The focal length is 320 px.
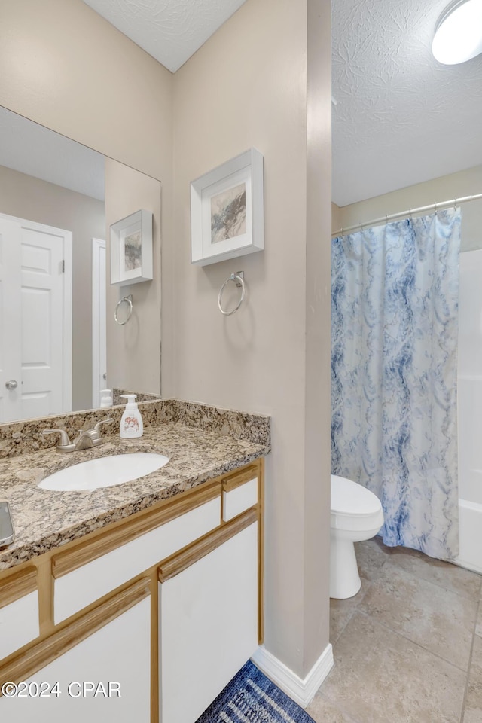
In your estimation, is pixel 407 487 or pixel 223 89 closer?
pixel 223 89

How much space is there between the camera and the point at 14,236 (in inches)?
43.4

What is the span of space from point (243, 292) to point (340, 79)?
1187 millimetres

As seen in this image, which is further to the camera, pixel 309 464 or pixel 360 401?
pixel 360 401

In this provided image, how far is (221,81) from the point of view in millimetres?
1315

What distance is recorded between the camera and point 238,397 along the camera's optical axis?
4.17 ft

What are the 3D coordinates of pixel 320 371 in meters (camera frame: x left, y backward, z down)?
(-0.29, -1.14, 0.04)

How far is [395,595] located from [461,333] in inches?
65.1

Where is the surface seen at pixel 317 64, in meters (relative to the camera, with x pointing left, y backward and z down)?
(-0.26, -1.08, -1.02)

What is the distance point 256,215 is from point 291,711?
172 cm

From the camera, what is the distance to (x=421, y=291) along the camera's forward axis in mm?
1996

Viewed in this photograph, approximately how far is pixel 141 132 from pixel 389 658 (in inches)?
97.2

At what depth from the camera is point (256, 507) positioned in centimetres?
116

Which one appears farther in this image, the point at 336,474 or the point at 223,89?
the point at 336,474

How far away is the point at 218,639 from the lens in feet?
3.29

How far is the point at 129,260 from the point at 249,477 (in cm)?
109

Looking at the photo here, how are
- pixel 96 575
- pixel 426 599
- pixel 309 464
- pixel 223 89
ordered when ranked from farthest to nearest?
pixel 426 599 → pixel 223 89 → pixel 309 464 → pixel 96 575

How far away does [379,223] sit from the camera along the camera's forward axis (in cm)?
224

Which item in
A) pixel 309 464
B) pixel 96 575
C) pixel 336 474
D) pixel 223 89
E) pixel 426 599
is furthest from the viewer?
pixel 336 474

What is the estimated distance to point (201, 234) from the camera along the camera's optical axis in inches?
52.1

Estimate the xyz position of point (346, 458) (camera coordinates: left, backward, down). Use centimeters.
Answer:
(-77, -232, 71)

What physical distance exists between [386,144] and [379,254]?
0.63 meters

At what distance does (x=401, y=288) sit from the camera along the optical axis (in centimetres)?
206
